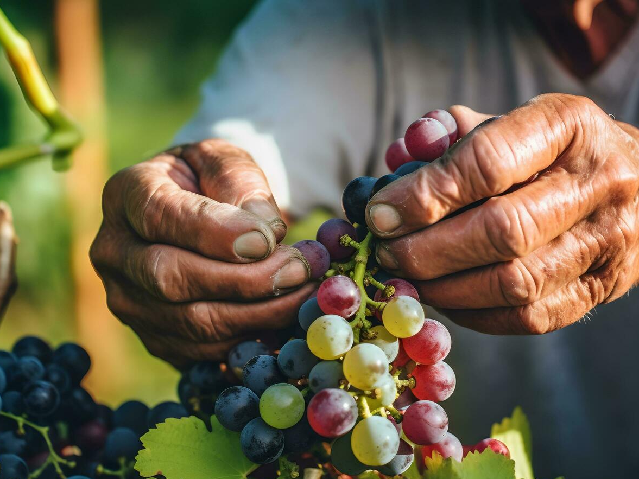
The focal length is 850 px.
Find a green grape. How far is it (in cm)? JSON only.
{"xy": [375, 441], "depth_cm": 35.4}
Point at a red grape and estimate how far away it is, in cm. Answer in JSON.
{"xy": [331, 412], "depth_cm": 35.3}
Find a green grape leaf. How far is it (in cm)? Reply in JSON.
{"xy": [517, 441], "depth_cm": 47.0}
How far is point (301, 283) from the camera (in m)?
0.435
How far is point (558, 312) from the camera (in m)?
0.486
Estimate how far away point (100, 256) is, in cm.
53.5
